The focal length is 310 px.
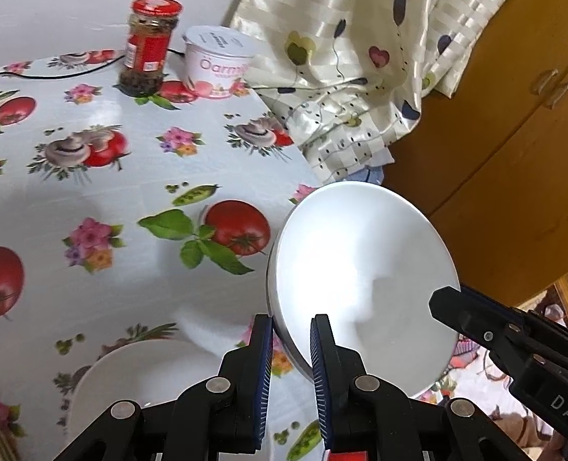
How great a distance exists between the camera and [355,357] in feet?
0.295

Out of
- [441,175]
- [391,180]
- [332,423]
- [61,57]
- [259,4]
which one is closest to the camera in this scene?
[332,423]

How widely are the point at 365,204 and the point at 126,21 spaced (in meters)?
0.613

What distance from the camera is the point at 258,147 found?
1.309 ft

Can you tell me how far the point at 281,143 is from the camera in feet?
1.365

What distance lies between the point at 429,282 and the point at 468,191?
0.811m

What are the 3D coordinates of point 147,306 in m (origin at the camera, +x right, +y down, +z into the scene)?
(-0.110, 0.060, 0.228)

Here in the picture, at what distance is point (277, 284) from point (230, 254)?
17.1cm

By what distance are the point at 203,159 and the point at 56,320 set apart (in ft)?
0.771

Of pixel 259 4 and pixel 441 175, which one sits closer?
pixel 259 4

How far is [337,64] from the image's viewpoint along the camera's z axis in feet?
1.810

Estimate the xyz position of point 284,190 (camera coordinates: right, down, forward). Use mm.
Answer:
(1, -47, 369)

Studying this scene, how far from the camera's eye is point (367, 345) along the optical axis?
16.6 centimetres

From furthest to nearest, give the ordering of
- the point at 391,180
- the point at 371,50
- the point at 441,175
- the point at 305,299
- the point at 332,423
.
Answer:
the point at 391,180, the point at 441,175, the point at 371,50, the point at 305,299, the point at 332,423

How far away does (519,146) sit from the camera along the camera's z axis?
0.650 metres

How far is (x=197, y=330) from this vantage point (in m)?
0.234

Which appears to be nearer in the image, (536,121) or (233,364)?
(233,364)

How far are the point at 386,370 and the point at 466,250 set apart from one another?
0.870 metres

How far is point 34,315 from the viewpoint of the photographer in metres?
0.180

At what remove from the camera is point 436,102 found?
83.1cm

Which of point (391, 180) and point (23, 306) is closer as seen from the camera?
point (23, 306)

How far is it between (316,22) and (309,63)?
86 mm

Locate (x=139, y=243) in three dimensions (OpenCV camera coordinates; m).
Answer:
(-0.129, 0.010, 0.257)
